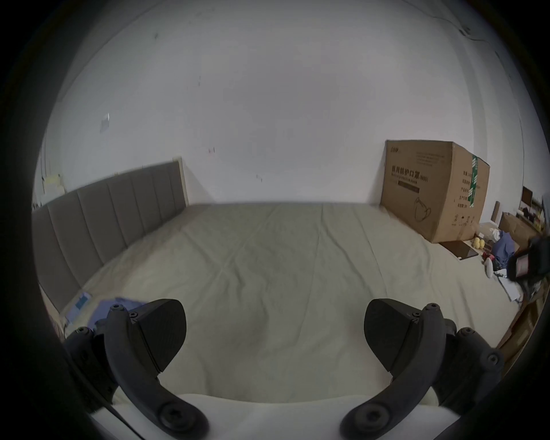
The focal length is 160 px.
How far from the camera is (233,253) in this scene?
54.9 cm

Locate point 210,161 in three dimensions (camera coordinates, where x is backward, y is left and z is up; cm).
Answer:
(-103.6, 45.5, 41.8)

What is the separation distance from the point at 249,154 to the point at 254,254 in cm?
73.0

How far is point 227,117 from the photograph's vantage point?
91.4 centimetres

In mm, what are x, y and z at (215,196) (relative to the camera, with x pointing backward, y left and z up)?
(-1138, 442, 174)

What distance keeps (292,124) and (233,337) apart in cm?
109.0

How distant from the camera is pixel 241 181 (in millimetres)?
1089

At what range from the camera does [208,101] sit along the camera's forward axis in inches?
33.96

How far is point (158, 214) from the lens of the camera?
0.802 m

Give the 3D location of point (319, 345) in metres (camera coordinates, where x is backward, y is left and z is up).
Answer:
(-0.249, -0.085, -0.242)

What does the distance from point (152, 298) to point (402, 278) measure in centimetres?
73.2

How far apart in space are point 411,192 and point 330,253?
673mm

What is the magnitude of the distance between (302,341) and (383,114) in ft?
4.395

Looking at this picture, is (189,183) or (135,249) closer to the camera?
(135,249)

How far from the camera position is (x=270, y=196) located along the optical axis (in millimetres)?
1120

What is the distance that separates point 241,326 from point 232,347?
0.053 meters

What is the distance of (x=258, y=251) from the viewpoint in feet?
1.839

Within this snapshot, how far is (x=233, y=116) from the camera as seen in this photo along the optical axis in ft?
2.980

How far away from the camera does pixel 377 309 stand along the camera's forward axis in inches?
2.75

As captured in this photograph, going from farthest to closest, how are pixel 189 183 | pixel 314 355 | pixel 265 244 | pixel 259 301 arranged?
1. pixel 189 183
2. pixel 265 244
3. pixel 259 301
4. pixel 314 355

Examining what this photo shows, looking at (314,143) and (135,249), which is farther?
(314,143)

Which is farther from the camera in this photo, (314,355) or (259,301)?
(259,301)

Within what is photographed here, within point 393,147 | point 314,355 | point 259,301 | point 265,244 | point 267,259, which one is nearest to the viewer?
point 314,355
